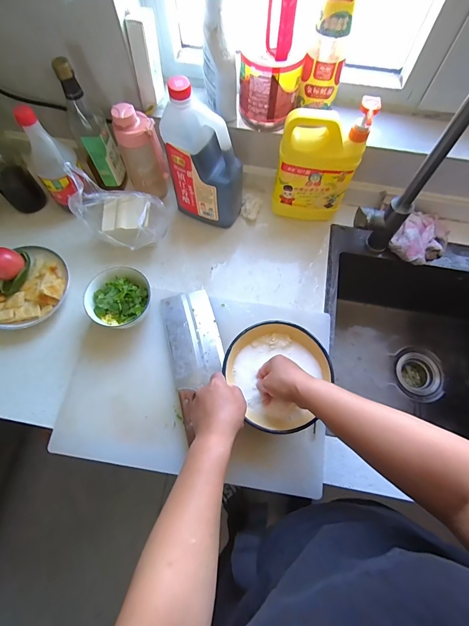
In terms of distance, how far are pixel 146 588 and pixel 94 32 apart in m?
0.79

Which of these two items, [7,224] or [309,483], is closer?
[309,483]

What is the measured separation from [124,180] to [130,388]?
0.48m

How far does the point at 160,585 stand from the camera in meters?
0.28

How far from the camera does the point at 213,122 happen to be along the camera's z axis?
524 millimetres

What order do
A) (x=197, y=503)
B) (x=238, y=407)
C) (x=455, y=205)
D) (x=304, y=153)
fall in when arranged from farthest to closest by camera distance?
(x=455, y=205), (x=304, y=153), (x=238, y=407), (x=197, y=503)

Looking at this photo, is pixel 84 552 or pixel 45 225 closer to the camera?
pixel 45 225

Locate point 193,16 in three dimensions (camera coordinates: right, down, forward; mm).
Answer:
(-81, -583, 621)

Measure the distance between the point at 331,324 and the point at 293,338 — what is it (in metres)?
0.11

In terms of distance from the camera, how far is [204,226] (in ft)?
2.35

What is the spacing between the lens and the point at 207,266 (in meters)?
0.67

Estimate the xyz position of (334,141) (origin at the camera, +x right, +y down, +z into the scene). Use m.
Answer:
(0.175, -0.298, 0.551)

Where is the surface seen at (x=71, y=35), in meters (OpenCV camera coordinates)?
(-0.283, -0.481, 0.549)

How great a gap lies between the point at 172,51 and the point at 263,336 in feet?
1.95

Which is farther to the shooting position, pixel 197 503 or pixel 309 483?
pixel 309 483

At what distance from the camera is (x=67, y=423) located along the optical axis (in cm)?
53.2

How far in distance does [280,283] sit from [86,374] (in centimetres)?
41.1

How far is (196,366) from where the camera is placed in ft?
1.85

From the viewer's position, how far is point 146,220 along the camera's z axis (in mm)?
610

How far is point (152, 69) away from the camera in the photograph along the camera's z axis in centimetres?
57.8

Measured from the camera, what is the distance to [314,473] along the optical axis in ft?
1.69

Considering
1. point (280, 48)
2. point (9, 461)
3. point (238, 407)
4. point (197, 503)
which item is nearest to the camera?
point (197, 503)

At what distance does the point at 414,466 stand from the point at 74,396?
0.52 metres
